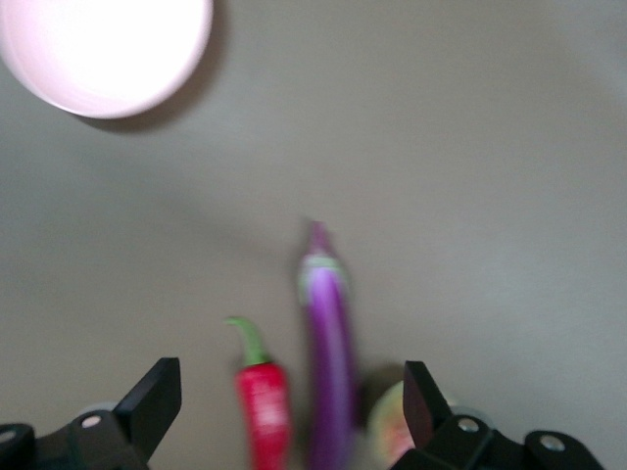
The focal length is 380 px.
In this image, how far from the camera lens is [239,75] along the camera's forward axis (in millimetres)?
356

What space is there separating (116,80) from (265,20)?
0.152m

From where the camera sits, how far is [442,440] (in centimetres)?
9.8

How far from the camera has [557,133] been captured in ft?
1.107

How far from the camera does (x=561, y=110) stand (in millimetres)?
336

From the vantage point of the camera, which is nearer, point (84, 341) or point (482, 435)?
point (482, 435)

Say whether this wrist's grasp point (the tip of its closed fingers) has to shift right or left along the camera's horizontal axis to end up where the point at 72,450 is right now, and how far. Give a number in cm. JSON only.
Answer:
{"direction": "left", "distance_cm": 5.0}

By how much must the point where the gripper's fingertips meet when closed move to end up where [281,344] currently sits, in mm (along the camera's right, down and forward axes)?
(-23, 39, 202)

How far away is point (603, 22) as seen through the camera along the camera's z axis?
0.331 m

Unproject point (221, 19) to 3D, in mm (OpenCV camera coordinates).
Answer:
(-89, -207, 353)

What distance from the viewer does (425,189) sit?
1.145 ft

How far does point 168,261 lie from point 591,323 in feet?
1.309

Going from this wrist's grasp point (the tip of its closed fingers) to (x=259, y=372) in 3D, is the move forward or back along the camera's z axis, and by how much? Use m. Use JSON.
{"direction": "forward", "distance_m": 0.171}

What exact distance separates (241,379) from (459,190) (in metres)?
0.261

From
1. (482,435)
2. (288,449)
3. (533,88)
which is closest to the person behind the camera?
(482,435)

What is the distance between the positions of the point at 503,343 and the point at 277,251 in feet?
0.743

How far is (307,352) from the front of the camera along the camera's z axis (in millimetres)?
365

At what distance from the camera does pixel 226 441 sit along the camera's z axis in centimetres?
37.4

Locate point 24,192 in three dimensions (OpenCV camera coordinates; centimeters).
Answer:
(-29.3, -4.7, 37.8)

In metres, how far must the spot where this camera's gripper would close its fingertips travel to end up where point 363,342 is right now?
0.207

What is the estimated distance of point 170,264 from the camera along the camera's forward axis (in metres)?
0.370

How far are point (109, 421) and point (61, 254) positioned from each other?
340mm

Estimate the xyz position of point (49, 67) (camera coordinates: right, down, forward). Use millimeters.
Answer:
(-254, -164, 358)

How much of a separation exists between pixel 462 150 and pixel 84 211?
0.368m

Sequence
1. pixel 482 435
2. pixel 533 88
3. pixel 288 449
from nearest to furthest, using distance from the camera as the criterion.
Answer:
pixel 482 435 → pixel 533 88 → pixel 288 449

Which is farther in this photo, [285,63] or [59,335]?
[59,335]

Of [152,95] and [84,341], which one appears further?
[84,341]
